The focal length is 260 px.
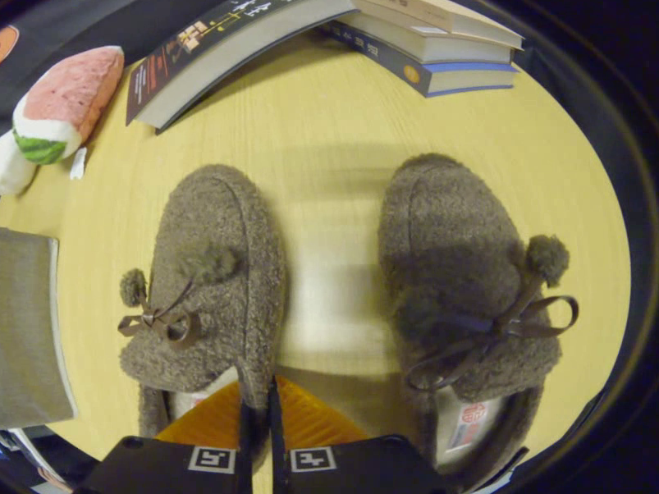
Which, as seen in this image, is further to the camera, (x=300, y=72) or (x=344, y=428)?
(x=300, y=72)

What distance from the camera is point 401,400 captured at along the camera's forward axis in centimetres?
14.1

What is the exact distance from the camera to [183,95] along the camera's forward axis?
180 millimetres

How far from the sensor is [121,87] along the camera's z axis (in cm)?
25.7

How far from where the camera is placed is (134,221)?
0.188 meters

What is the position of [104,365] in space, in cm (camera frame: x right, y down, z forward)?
(-20.1, 12.7, 15.3)

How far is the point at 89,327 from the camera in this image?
0.535 feet

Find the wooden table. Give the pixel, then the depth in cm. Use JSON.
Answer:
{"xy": [327, 126], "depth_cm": 19.6}

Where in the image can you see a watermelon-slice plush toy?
[61,114]

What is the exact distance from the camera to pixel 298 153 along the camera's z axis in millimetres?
192

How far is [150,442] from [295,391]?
0.261 ft

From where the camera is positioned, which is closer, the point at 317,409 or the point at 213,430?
the point at 213,430

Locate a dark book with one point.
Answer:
[229, 40]

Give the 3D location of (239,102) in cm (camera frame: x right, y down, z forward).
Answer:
(-7.7, -16.4, 21.1)

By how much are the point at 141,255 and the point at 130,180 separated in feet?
0.325

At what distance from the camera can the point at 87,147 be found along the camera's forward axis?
0.227 m

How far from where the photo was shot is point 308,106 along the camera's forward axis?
20.3cm

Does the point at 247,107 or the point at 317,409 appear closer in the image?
the point at 317,409

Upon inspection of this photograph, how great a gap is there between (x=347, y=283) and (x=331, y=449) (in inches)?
4.52

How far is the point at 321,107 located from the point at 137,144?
202 mm
